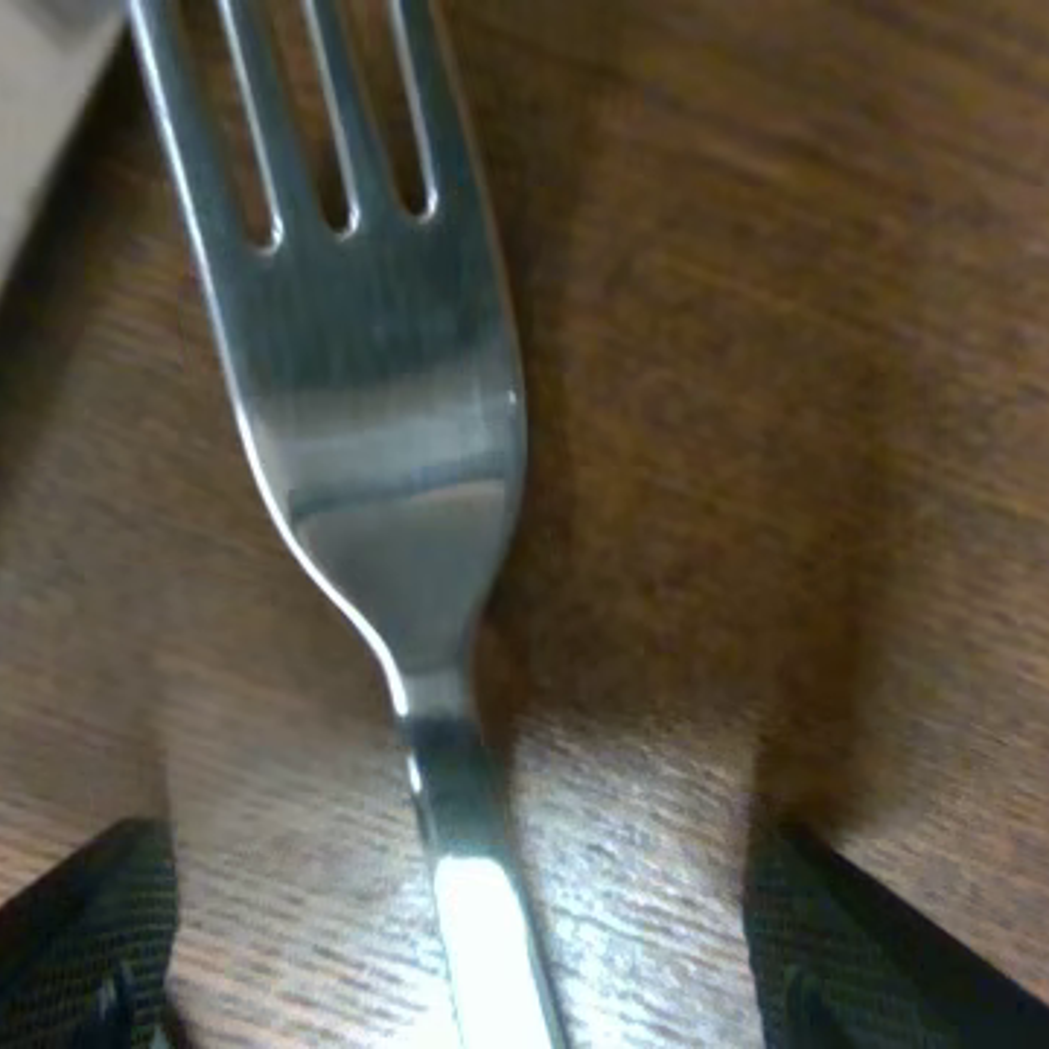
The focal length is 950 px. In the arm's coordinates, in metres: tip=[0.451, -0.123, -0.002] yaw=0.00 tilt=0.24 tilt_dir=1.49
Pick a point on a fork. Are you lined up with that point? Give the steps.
Fork: at (362, 321)
Spot straight below the gripper: (446, 855)
Offset right in the picture ≈ -0.007 m
Offset up in the picture ≈ 0.054 m
Picture right, in the arm's axes = (cos(yaw), sin(yaw)) = (cos(0.00), sin(0.00)) = (1.000, 0.000)
Picture up, in the arm's axes = (-sin(yaw), cos(yaw)) = (0.000, 1.000)
Move = offset right × picture right + offset up × picture up = -0.007 × (1.000, 0.000) + 0.054 × (0.000, 1.000) = (-0.007, 0.054) m
New position = tip + move = (0.451, -0.123) + (-0.007, 0.054) = (0.444, -0.069) m
Distance to move = √((-0.007)² + 0.054²) = 0.054 m
Lined up (within 0.02 m)? 0.054 ≥ 0.02, so no
